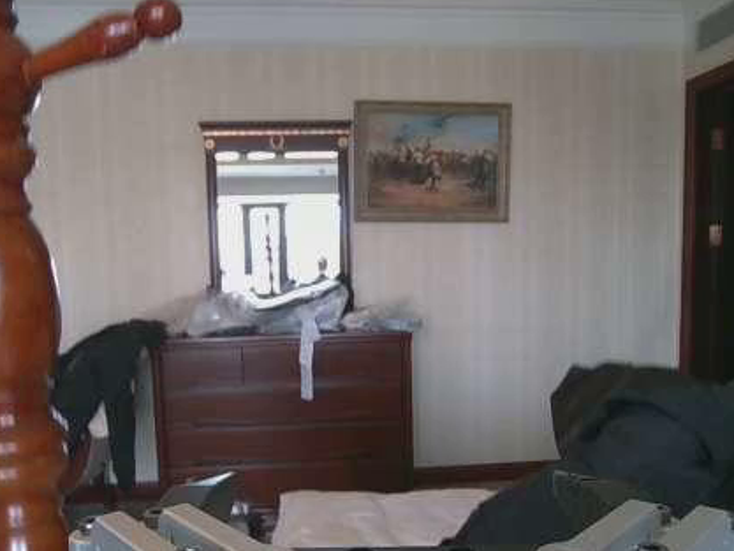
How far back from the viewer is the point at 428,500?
5.492 feet

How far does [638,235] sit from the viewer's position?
12.461ft

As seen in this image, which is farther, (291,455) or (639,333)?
(639,333)

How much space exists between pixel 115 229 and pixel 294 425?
1.36m

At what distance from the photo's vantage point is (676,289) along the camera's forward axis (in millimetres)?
3826

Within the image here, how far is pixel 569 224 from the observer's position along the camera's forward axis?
147.91 inches

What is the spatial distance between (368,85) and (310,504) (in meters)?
2.51

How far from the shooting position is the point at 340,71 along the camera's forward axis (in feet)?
11.83

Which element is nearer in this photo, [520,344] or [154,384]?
[154,384]

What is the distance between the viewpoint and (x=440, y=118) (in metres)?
3.65

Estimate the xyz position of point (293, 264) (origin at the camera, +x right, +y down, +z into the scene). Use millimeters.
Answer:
(-376, -48, 3534)

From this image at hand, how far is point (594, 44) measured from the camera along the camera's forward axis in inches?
147.68

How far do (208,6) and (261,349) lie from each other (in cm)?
174.5

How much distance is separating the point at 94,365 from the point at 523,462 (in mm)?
2292

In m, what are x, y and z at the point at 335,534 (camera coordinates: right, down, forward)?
(-0.068, 0.558, 1.453)

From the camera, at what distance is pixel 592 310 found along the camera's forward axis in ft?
12.39

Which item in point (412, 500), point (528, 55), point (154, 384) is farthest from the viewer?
point (528, 55)

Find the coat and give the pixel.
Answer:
(710, 460)
